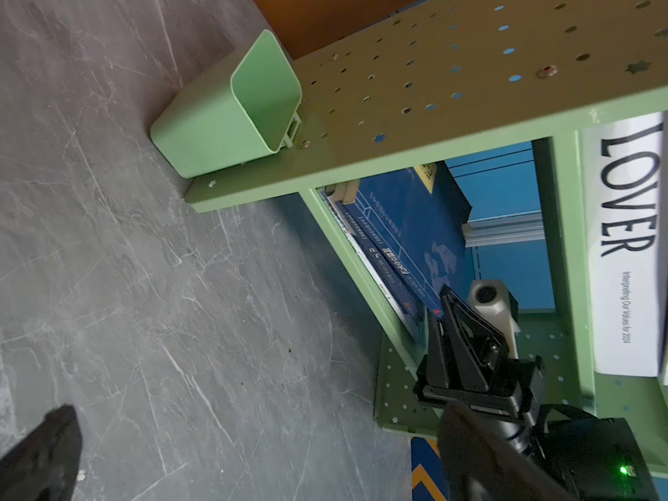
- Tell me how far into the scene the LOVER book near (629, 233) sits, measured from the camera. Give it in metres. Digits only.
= 0.273
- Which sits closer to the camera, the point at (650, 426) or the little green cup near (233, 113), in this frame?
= little green cup near (233, 113)
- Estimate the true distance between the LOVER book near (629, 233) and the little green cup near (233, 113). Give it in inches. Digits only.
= 10.3
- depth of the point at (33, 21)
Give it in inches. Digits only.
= 8.0
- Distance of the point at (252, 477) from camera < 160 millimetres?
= No.
